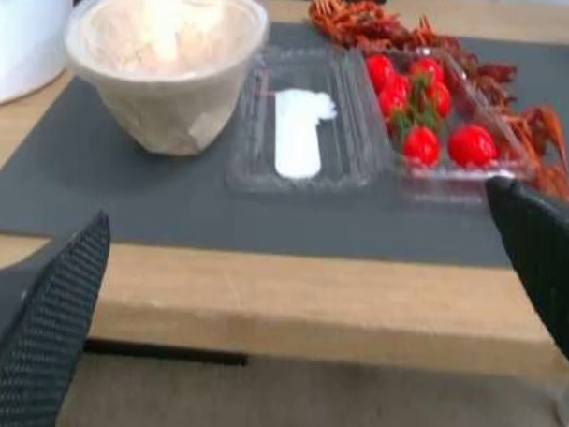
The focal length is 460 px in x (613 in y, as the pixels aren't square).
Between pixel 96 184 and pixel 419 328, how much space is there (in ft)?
0.707

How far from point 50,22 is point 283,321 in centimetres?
30.2

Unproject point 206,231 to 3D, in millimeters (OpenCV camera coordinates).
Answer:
(-49, 8, 280)

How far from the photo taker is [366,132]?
0.336 meters

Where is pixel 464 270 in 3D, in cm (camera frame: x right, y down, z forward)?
(10.6, 2.5, 27.8)

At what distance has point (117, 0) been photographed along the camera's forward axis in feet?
1.227

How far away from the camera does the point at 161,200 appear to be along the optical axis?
29.9cm

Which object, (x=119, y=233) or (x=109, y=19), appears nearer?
(x=119, y=233)

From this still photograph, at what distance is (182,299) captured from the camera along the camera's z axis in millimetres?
241

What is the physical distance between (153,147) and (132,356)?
969 mm

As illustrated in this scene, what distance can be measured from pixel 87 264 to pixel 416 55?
0.425 meters

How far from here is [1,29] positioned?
0.342 metres

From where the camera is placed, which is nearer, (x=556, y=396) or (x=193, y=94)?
(x=193, y=94)

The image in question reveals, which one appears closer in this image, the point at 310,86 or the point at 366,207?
the point at 366,207

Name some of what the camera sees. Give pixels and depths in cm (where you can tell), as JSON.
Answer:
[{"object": "clear tray", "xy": [304, 137]}, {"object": "tilted beige paper bowl", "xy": [168, 57], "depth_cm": 40.3}]

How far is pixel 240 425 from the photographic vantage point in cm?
108.4

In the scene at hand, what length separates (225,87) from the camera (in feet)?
0.999

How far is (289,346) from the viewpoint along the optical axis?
0.803 ft
